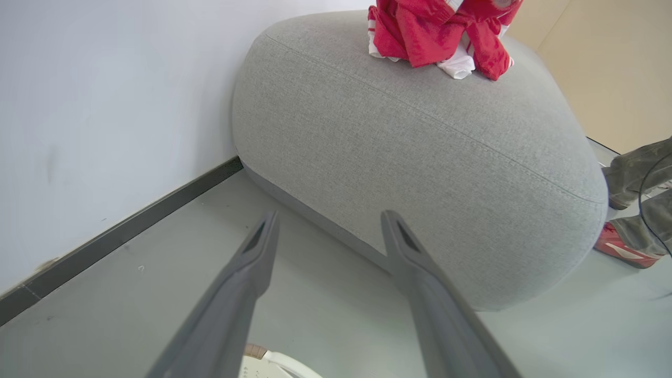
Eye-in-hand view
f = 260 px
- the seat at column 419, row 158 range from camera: 302 mm
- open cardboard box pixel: no open cardboard box in view
